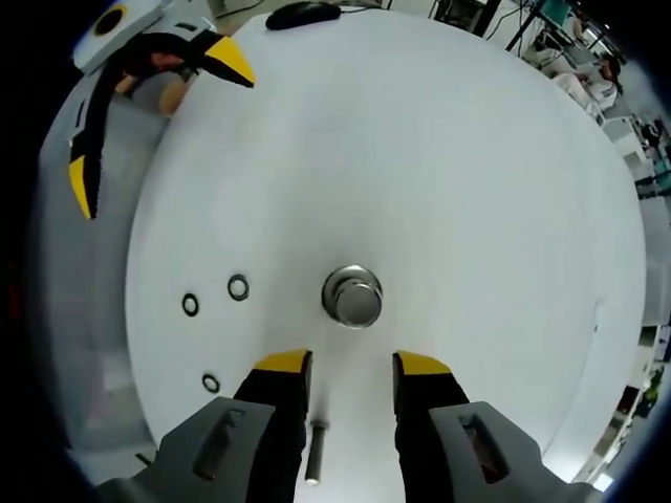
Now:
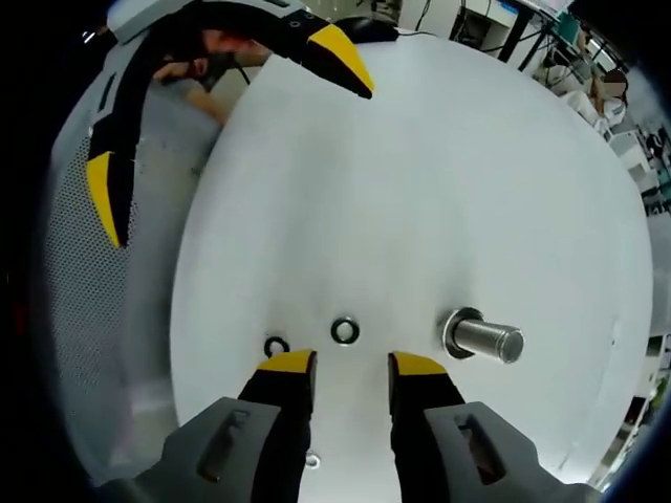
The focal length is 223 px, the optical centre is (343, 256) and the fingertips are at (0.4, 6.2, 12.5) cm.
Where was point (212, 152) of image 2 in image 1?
[161, 141]
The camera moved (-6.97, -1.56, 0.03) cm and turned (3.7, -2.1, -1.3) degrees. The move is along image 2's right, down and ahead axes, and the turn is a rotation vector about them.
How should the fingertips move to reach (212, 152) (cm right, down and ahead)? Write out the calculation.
In image 1: (161, 141)
Lens distortion: too large to triangulate
Estimated depth: about 17.4 cm
Right of the camera: about -12.9 cm
Down from the camera: about -10.3 cm
Offset = (right, down, depth) - fingertips = (-12.9, -10.3, 17.4) - (0.4, 6.2, 12.5) = (-13.3, -16.5, 4.9) cm
Between the fingers? no
